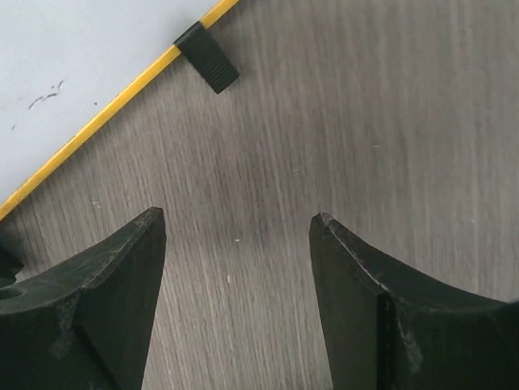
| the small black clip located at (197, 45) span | 1 inch |
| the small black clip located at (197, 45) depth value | 7 inches |
